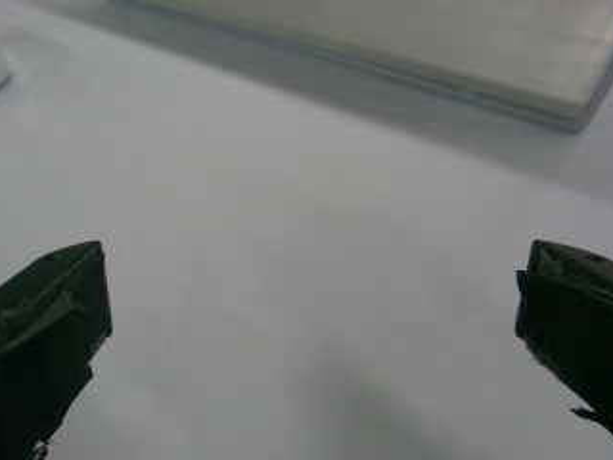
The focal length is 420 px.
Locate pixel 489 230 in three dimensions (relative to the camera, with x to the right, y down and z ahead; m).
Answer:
(0.080, 0.000, 0.189)

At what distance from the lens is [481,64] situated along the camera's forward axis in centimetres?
24.4

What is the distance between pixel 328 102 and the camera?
0.25m

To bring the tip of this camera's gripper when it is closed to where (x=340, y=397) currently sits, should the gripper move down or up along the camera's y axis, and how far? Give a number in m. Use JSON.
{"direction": "down", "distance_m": 0.052}

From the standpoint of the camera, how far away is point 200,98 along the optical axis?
0.26 meters

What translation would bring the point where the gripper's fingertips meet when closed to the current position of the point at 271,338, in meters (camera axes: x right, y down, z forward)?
(-0.014, 0.035, 0.047)

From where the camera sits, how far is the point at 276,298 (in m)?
0.17

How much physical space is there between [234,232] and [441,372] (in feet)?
0.34

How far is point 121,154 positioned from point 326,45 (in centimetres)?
15.0

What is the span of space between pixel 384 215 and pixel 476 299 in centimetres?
5.4

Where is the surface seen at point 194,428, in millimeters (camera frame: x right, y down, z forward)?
(-38, 68, 139)

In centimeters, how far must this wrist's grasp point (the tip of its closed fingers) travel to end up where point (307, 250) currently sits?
7.2

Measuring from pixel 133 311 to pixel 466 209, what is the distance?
0.15 meters

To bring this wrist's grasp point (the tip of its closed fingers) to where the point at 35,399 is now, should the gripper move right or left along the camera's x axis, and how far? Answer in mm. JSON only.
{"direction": "left", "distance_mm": 42}

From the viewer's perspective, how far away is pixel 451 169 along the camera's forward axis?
0.699 ft

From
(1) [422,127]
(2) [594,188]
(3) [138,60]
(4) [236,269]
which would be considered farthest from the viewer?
(3) [138,60]

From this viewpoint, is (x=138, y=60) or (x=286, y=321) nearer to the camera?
(x=286, y=321)

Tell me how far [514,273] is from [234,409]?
0.12 m

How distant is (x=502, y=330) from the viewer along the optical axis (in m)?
0.16

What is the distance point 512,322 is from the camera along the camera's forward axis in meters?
0.16

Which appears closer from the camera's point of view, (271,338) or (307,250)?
(271,338)

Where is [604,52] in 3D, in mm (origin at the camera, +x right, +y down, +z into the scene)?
(166, -99, 244)

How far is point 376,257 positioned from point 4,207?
0.19m

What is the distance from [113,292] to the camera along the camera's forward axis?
0.17 metres

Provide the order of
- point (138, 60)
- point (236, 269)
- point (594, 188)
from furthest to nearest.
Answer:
point (138, 60)
point (594, 188)
point (236, 269)

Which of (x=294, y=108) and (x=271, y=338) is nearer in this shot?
(x=271, y=338)

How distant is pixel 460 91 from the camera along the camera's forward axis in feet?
0.80
